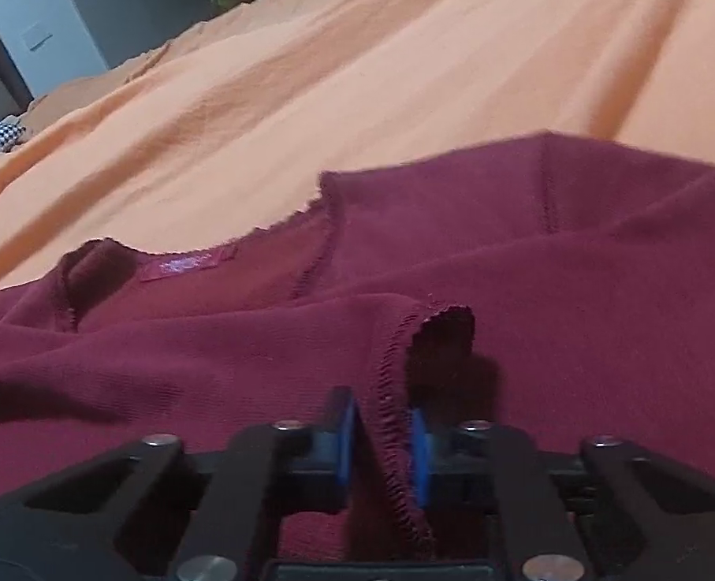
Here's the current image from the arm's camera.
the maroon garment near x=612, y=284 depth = 18.1cm
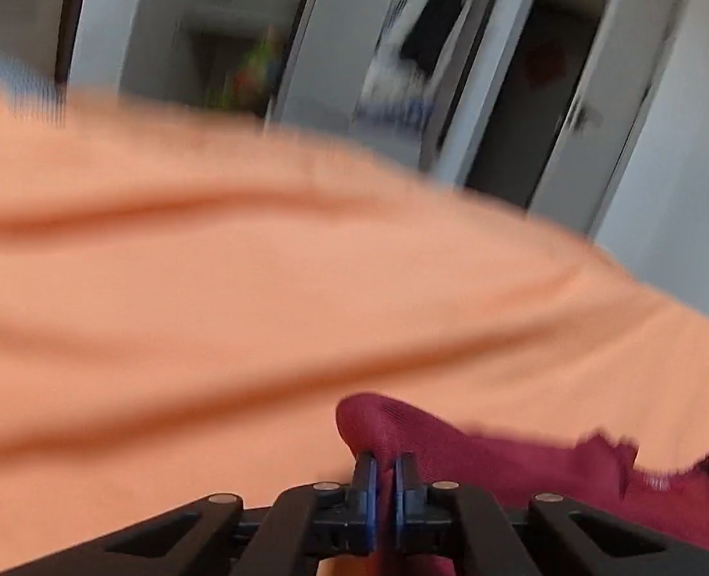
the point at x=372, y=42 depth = 234.1cm
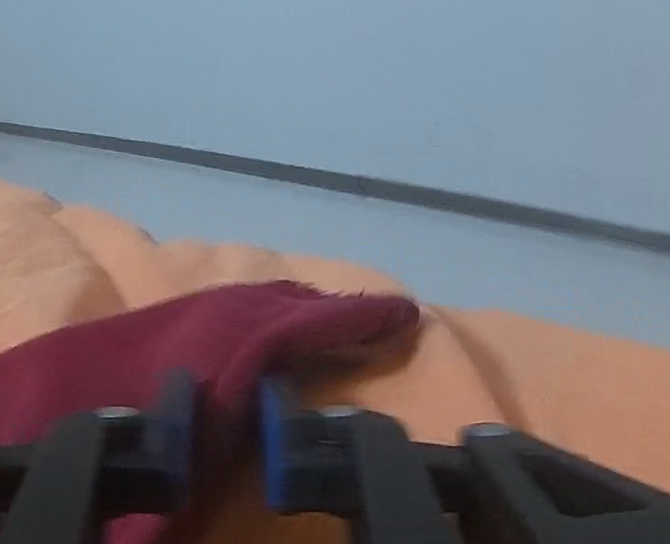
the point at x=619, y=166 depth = 119.8cm
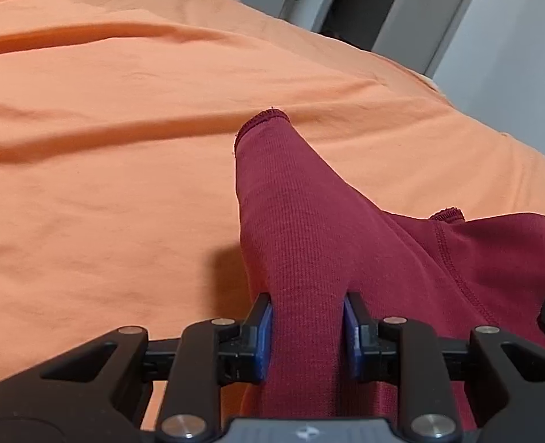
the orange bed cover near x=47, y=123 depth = 33.6cm
